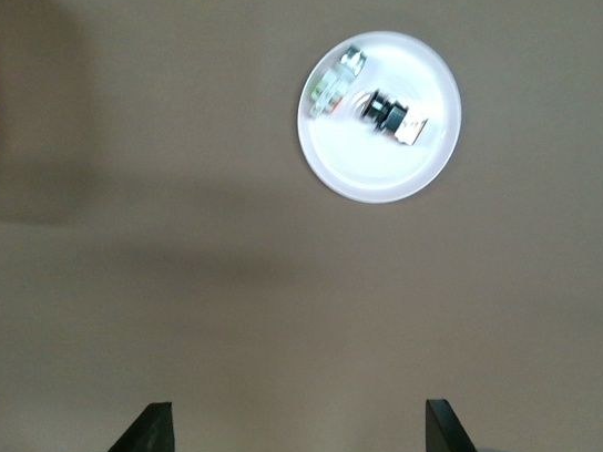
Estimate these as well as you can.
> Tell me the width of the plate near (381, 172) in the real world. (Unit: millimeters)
approx. 187 millimeters
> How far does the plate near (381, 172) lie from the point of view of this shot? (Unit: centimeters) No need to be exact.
approx. 51 centimeters
